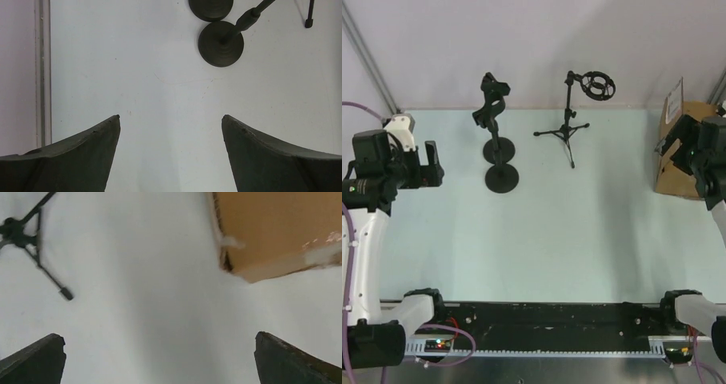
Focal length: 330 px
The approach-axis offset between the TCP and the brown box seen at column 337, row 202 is 13.9 centimetres.
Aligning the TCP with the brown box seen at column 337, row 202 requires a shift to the right.
